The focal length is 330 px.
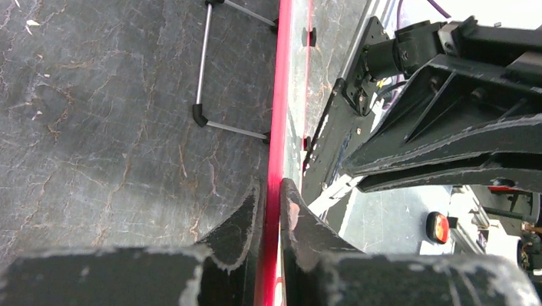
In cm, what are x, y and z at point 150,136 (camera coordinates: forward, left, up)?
(32.7, 11.8, 1.6)

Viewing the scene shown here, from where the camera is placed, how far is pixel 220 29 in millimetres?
388

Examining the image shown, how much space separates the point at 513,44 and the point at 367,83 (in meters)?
0.441

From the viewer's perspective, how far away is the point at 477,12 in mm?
747

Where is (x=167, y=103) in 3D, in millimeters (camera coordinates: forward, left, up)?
(340, 106, 51)

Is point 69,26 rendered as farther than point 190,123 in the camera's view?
No

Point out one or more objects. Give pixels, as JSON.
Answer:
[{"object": "wire stand", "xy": [200, 82]}]

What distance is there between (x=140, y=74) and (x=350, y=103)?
0.350 m

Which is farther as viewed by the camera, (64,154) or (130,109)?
(130,109)

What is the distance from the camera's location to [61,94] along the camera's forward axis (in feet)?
0.907

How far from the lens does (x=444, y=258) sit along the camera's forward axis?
0.035 meters

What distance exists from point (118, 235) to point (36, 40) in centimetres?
17.8

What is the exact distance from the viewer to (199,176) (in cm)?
36.2

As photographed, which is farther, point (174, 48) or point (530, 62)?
point (174, 48)

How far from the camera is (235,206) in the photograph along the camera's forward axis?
391 millimetres

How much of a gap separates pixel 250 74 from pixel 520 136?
12.64 inches

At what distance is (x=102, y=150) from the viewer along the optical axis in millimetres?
297

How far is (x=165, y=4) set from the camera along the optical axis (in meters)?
0.342
